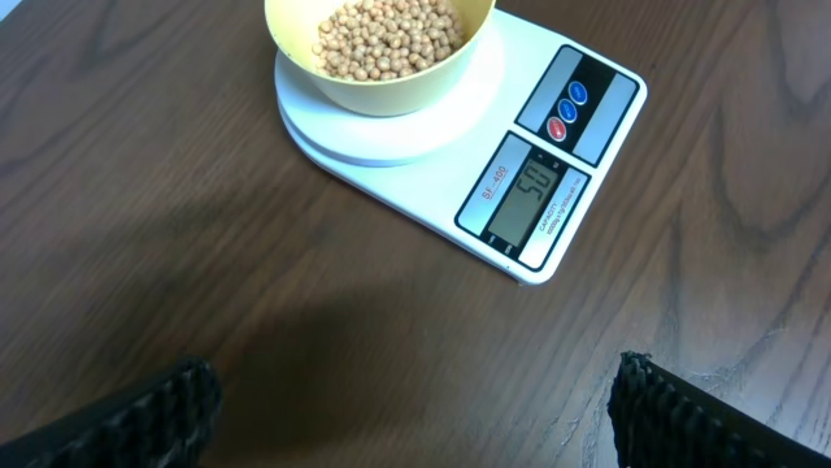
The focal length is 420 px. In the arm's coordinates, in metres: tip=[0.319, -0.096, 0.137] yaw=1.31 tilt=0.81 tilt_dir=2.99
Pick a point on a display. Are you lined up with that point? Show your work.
Display: pixel (535, 182)
Where the gripper would land, going straight down: (444, 387)
Offset right in the image ≈ 0.055 m
Offset up in the image ≈ 0.111 m
Image right, in the arm's axes = (cos(yaw), sin(yaw)) = (cos(1.31), sin(1.31)) = (0.258, 0.966)
Image up, in the arm's axes = (-sin(yaw), cos(yaw)) = (-0.966, 0.258)
Move = offset right × image right + offset up × image up = 0.055 × (0.258, 0.966) + 0.111 × (-0.966, 0.258) = (-0.093, 0.082) m
New position = tip + move = (0.319, -0.096) + (-0.093, 0.082) = (0.226, -0.014) m
Length of the move = √((-0.093)² + 0.082²) = 0.124 m
Lined up (within 0.02 m)? 0.124 ≥ 0.02, so no
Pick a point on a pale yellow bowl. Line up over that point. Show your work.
Pale yellow bowl: pixel (399, 96)
Where the gripper would land, going straight down: (444, 387)
Offset right in the image ≈ -0.017 m
Offset up in the image ≈ 0.138 m
Image right, in the arm's axes = (cos(yaw), sin(yaw)) = (cos(1.31), sin(1.31)) = (0.258, 0.966)
Image up, in the arm's axes = (-sin(yaw), cos(yaw)) = (-0.966, 0.258)
Move = offset right × image right + offset up × image up = -0.017 × (0.258, 0.966) + 0.138 × (-0.966, 0.258) = (-0.138, 0.019) m
New position = tip + move = (0.319, -0.096) + (-0.138, 0.019) = (0.181, -0.077) m
Length of the move = √((-0.138)² + 0.019²) = 0.139 m
Lined up before moving (within 0.02 m)? 0.139 ≥ 0.02, so no
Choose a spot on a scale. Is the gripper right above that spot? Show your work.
Scale: pixel (488, 164)
Where the gripper would land, going straight down: (444, 387)
Offset right in the image ≈ 0.028 m
Offset up in the image ≈ 0.122 m
Image right, in the arm's axes = (cos(yaw), sin(yaw)) = (cos(1.31), sin(1.31)) = (0.258, 0.966)
Image up, in the arm's axes = (-sin(yaw), cos(yaw)) = (-0.966, 0.258)
Move = offset right × image right + offset up × image up = 0.028 × (0.258, 0.966) + 0.122 × (-0.966, 0.258) = (-0.111, 0.059) m
New position = tip + move = (0.319, -0.096) + (-0.111, 0.059) = (0.208, -0.037) m
Length of the move = √((-0.111)² + 0.059²) = 0.126 m
Lined up (within 0.02 m)? 0.126 ≥ 0.02, so no
